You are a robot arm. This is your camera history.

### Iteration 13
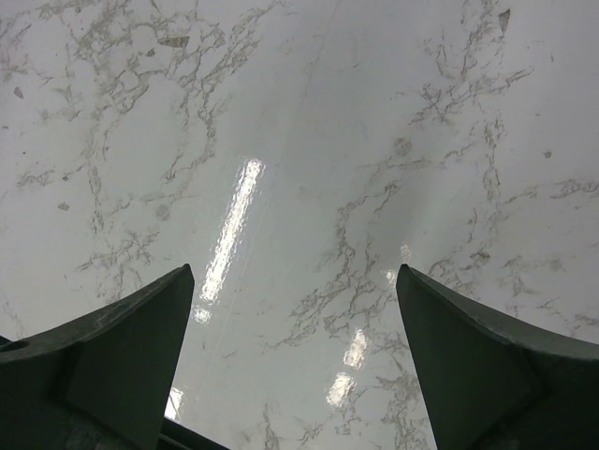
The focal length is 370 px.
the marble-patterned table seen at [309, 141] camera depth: 27.4 cm
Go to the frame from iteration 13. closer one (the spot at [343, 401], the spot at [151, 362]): the spot at [151, 362]
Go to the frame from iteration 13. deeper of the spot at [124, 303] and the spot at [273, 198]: the spot at [273, 198]

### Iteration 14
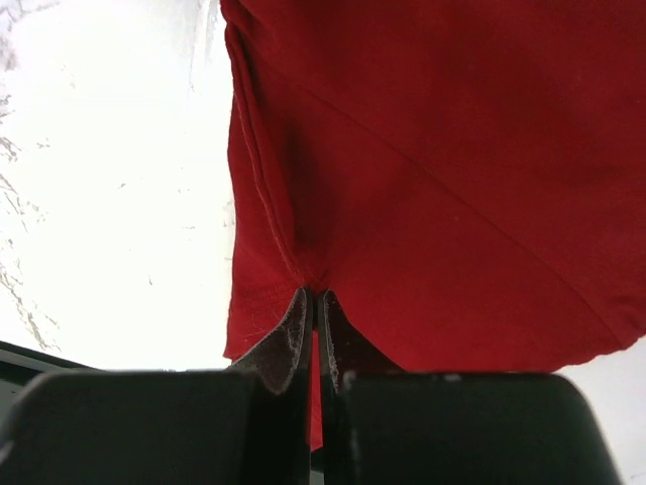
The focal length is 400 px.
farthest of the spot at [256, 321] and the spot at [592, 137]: the spot at [256, 321]
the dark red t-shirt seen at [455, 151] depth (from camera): 15.9 cm
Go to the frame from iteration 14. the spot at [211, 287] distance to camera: 20.1 cm
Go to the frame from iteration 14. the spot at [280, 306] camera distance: 19.5 cm

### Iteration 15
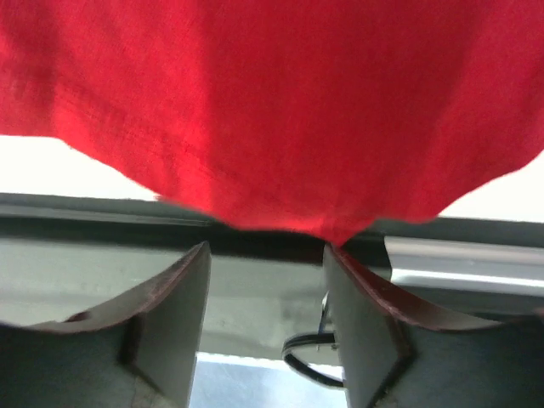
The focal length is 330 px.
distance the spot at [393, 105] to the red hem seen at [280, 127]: 3.3 cm
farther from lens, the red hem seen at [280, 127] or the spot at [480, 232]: the spot at [480, 232]

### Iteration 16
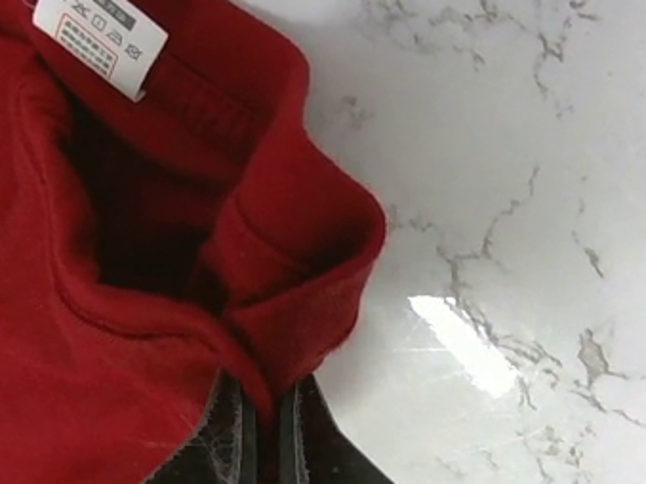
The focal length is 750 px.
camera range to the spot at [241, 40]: 14.4 cm
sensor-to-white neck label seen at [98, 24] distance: 14.8 cm
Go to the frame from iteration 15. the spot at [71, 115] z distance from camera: 10.5 cm
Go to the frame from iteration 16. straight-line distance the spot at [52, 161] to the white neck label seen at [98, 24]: 3.0 cm
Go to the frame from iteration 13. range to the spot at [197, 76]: 28.4 cm
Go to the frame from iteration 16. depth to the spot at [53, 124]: 15.6 cm
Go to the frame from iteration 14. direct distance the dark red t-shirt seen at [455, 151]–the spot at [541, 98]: 3.6 cm
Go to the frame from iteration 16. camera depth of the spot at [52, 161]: 15.5 cm
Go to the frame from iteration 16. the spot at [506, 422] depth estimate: 16.7 cm
